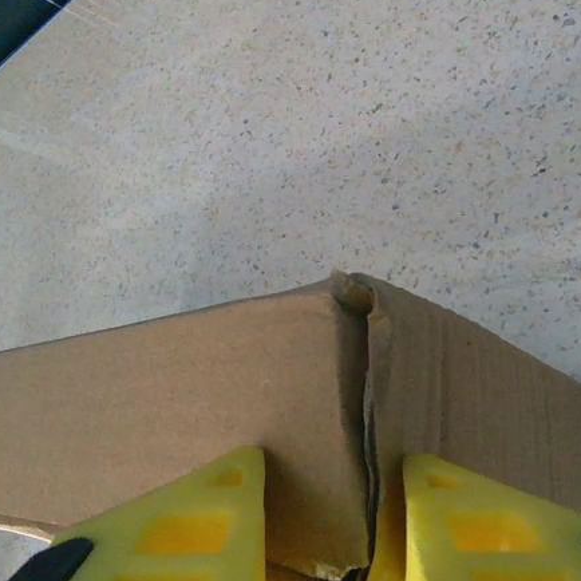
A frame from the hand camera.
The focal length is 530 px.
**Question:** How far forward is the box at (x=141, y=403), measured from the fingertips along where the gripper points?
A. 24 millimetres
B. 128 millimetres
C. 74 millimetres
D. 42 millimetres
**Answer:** A

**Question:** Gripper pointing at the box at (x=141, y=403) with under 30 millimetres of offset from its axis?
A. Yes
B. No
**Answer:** B

